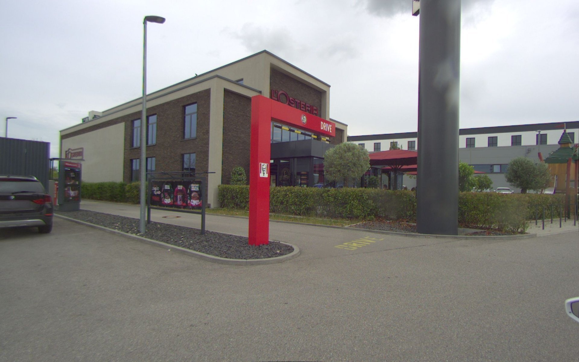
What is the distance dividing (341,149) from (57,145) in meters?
36.3

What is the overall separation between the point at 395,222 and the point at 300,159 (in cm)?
2525

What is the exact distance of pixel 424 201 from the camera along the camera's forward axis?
30.6ft

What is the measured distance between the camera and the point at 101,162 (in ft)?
85.7

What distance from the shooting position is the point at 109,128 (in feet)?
82.2

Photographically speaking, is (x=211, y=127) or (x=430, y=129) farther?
(x=211, y=127)

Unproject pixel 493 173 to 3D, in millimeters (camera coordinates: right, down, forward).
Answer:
(26811, -1285, 39398)

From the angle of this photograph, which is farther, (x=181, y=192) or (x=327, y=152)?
(x=327, y=152)

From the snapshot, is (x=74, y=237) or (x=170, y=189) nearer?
(x=74, y=237)

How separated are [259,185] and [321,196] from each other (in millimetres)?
5813

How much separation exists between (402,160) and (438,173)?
8.45 meters

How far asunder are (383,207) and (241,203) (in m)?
6.86

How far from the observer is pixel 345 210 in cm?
1130

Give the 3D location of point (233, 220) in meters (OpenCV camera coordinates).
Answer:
(-2.15, 1.34, 11.05)

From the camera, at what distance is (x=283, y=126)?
292 inches

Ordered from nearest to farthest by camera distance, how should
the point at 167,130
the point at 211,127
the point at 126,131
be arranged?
the point at 211,127 → the point at 167,130 → the point at 126,131

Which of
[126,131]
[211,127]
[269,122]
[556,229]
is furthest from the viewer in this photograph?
[126,131]

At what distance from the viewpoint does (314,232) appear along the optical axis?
854cm

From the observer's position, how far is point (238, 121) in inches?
708

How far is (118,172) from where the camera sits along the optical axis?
23.8m

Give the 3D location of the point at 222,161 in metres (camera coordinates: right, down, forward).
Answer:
(-3.96, -1.16, 16.90)

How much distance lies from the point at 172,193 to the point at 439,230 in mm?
8251

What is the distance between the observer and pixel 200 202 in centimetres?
829
